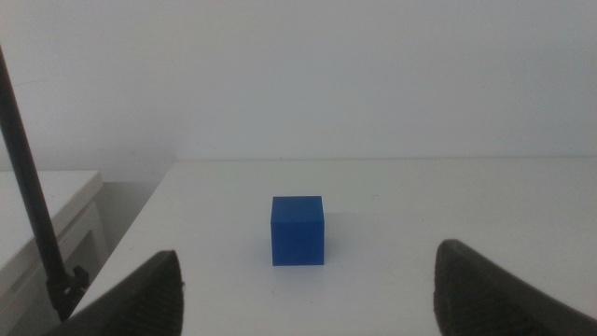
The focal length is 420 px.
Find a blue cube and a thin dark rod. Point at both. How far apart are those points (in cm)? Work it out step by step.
Blue cube: at (298, 230), depth ≈ 40.2 cm
Thin dark rod: at (34, 187), depth ≈ 42.8 cm
Offset across the image ≈ 26.9 cm
Depth offset = 42.8 - 40.2 = 2.6 cm
Straight-line distance = √(offset across the image² + depth offset²) = √(26.9² + 2.6²) = 27.0 cm
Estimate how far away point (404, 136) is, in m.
0.638
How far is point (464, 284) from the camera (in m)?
0.100
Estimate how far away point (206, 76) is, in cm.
60.2
